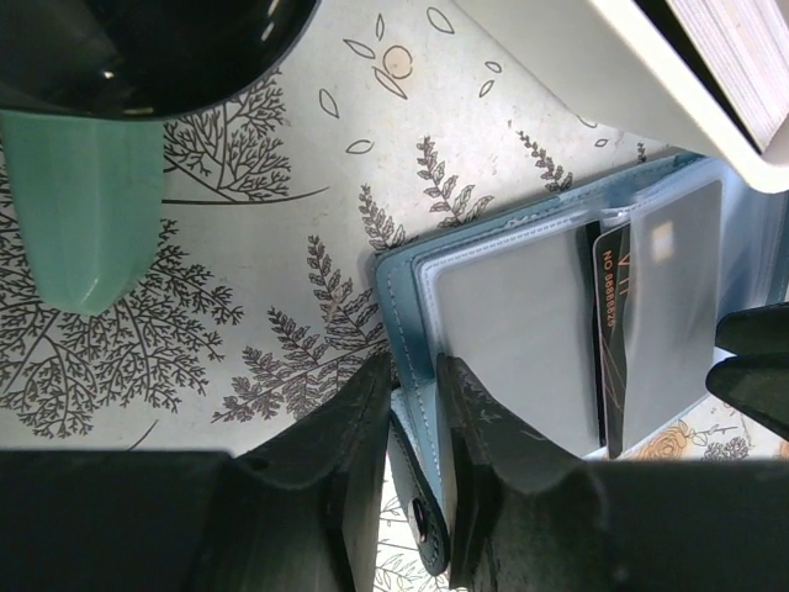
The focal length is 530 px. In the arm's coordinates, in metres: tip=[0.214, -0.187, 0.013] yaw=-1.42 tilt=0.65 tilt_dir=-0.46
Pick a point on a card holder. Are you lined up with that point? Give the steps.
Card holder: pixel (398, 321)
Spot straight below the gripper: (412, 365)
Offset right in the image ≈ -0.003 m
Offset up in the image ≈ 0.014 m
Image right, in the arm's axes = (cos(yaw), sin(yaw)) = (cos(-1.42), sin(-1.42)) = (0.150, -0.989)
Image up, in the arm's axes = (-sin(yaw), cos(yaw)) = (0.989, 0.150)
Move = offset right × image right + offset up × image up = -0.003 × (0.150, -0.989) + 0.014 × (0.989, 0.150) = (0.013, 0.005) m
Target = tip + move = (0.214, -0.187) + (0.013, 0.005) = (0.227, -0.182) m
Distance to move = √(0.013² + 0.005²) = 0.014 m
Lined up (within 0.02 m)? 0.014 < 0.02, so yes
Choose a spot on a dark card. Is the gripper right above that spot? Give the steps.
Dark card: pixel (613, 344)
Spot straight below the gripper: (412, 365)
Offset right in the image ≈ 0.066 m
Offset up in the image ≈ -0.002 m
Image right, in the arm's axes = (cos(yaw), sin(yaw)) = (cos(-1.42), sin(-1.42)) = (0.150, -0.989)
Image up, in the arm's axes = (-sin(yaw), cos(yaw)) = (0.989, 0.150)
Move = offset right × image right + offset up × image up = 0.066 × (0.150, -0.989) + (-0.002) × (0.989, 0.150) = (0.008, -0.066) m
Target = tip + move = (0.214, -0.187) + (0.008, -0.066) = (0.222, -0.253) m
Distance to move = √(0.008² + (-0.066)²) = 0.066 m
Lined up (within 0.02 m)? 0.066 ≥ 0.02, so no
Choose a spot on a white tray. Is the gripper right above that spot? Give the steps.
White tray: pixel (699, 117)
Spot straight below the gripper: (412, 365)
Offset right in the image ≈ 0.029 m
Offset up in the image ≈ 0.068 m
Image right, in the arm's axes = (cos(yaw), sin(yaw)) = (cos(-1.42), sin(-1.42)) = (0.150, -0.989)
Image up, in the arm's axes = (-sin(yaw), cos(yaw)) = (0.989, 0.150)
Move = offset right × image right + offset up × image up = 0.029 × (0.150, -0.989) + 0.068 × (0.989, 0.150) = (0.072, -0.018) m
Target = tip + move = (0.214, -0.187) + (0.072, -0.018) = (0.286, -0.205) m
Distance to move = √(0.072² + (-0.018)²) = 0.074 m
Lined up (within 0.02 m)? 0.074 ≥ 0.02, so no
